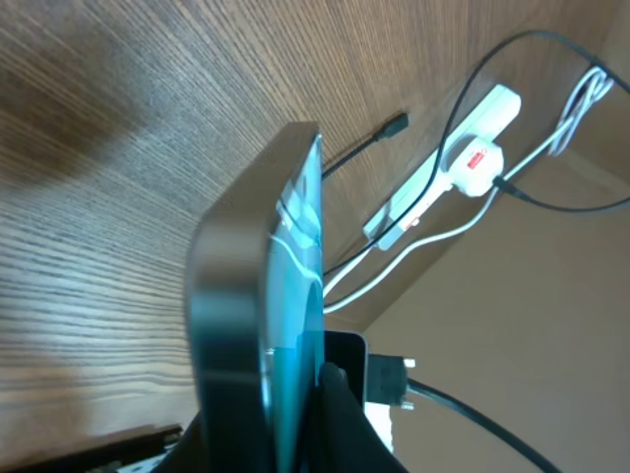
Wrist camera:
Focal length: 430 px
What's the distance to the surface at [219, 154] from the camera position? [inches] -> The distance from the camera to the surface at [219, 154] is 9.4 in.
How far into the scene is the surface at [159, 310], counting from the camera? [inches] -> In this image, the depth of the surface at [159, 310] is roughly 12.1 in.
How much distance separates the camera from the surface at [395, 54]? [inches] -> In camera coordinates, the surface at [395, 54] has a depth of 11.4 in.
